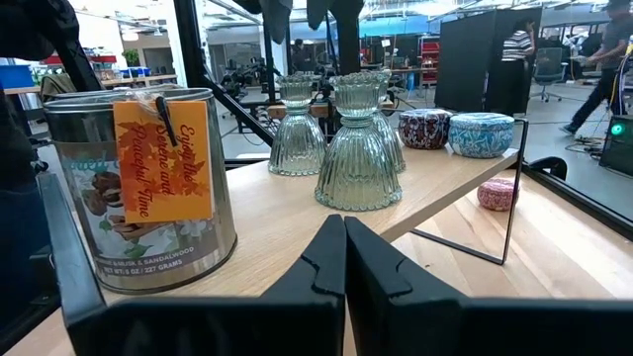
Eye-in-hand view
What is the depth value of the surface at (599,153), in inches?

138.1 in.

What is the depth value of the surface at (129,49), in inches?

136.6 in.

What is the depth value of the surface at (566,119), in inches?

177.6 in.

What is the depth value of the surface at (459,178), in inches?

11.2 in.

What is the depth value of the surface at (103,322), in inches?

1.4 in.

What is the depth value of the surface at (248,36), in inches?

127.4 in.

